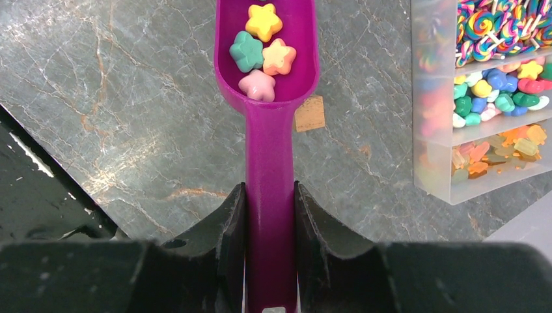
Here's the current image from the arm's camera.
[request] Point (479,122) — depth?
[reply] Approximately 34.1 cm.
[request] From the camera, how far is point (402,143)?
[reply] 34.6 cm.
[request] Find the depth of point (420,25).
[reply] I'd estimate 29.2 cm.
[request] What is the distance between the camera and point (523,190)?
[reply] Its depth is about 43.8 cm.
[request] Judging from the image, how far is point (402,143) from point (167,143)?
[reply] It's about 27.1 cm.
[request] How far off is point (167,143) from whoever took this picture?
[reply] The depth is 26.8 cm.
